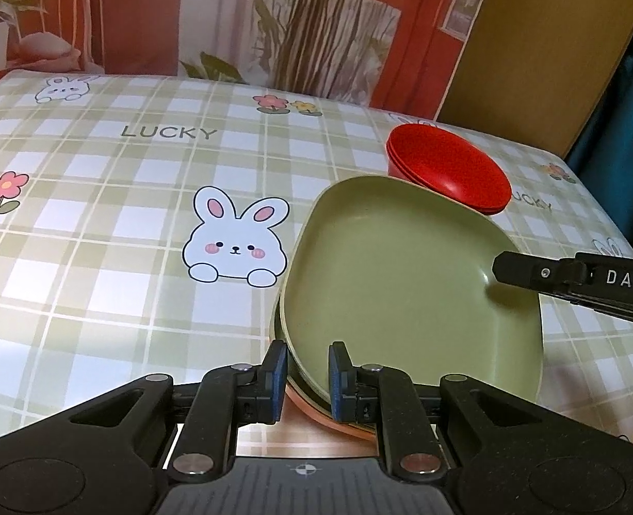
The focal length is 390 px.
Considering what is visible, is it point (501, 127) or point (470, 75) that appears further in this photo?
point (501, 127)

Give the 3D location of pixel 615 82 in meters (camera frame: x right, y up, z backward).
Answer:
(0.545, 0.315, -0.490)

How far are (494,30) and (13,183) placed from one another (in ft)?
2.084

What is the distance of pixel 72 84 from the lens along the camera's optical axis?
1.231ft

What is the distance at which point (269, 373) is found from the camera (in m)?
0.107

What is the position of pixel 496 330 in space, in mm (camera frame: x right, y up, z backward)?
(109, -44, -213)

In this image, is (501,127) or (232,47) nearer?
(232,47)

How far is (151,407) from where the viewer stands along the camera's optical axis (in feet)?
0.249

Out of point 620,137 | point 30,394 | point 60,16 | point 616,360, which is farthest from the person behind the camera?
point 620,137

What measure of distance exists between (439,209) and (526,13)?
47.5cm

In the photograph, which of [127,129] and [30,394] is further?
[127,129]

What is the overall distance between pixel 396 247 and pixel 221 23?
1.308 feet

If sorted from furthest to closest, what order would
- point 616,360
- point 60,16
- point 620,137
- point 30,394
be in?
point 620,137 → point 60,16 → point 616,360 → point 30,394

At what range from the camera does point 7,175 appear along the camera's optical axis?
252 millimetres

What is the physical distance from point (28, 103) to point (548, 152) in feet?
2.644

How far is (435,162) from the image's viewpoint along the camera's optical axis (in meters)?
0.356

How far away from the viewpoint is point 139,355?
194mm

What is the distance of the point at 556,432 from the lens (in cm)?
6.1

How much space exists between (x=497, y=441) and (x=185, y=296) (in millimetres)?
202

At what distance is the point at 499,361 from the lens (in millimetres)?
200

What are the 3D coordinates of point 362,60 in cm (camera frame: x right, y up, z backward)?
(6.6, 27.3, -48.7)

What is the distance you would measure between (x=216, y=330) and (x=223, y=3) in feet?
1.358

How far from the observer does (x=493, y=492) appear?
0.160ft
